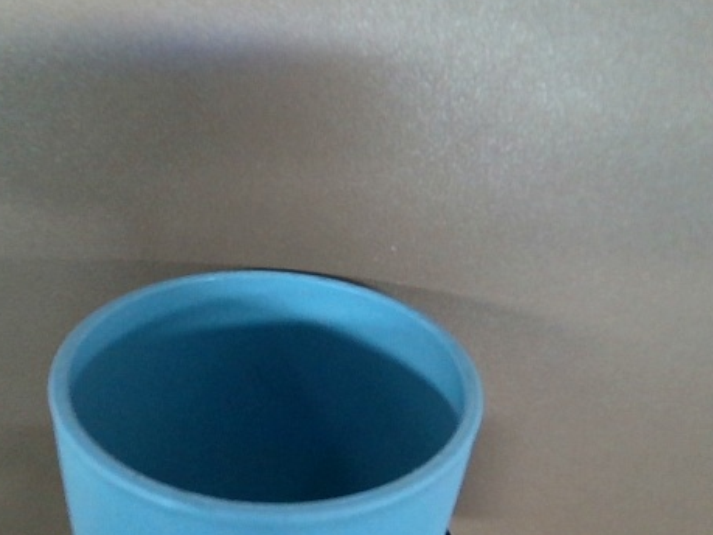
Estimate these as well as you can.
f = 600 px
The additional distance from the camera to pixel 566,504, beyond pixel 253,174, is 30 mm.
The estimated depth of pixel 148,409 from the camera is 134 mm.
The distance from the camera to pixel 135,420 is 131 mm.
